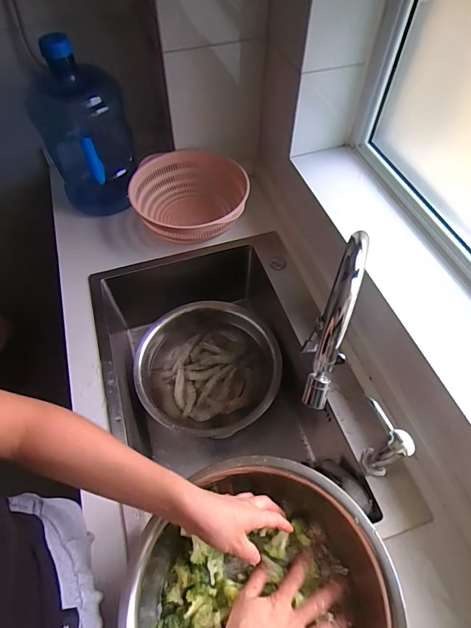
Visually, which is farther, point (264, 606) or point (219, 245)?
point (219, 245)

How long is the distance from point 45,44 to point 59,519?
2.809 feet

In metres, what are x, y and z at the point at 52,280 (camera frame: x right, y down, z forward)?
(-0.637, -0.117, 1.323)

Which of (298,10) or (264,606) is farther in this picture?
(298,10)

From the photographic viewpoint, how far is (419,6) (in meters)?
0.593

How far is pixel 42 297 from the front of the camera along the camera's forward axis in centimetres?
136.5

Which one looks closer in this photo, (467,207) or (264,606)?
(264,606)

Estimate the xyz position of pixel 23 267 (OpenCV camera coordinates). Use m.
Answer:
(-0.704, -0.157, 1.260)

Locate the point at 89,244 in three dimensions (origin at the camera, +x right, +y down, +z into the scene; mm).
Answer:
(-397, -190, 1034)

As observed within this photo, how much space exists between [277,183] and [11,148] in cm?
67.3

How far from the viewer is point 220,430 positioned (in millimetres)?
775

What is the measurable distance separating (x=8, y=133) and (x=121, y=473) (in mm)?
847

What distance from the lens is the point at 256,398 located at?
2.821ft

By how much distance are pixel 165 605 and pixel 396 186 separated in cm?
86.4

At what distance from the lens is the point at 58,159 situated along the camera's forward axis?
3.003ft

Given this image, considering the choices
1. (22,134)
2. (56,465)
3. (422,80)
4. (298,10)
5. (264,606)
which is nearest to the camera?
(56,465)

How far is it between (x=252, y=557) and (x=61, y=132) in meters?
0.893

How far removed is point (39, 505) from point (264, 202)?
847mm

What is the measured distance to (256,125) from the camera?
4.049ft

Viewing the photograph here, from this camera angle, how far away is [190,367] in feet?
2.993

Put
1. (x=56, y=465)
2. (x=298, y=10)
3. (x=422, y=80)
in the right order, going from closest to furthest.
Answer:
(x=56, y=465), (x=422, y=80), (x=298, y=10)

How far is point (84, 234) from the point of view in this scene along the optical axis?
1.024 meters

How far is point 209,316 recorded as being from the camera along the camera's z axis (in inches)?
37.29
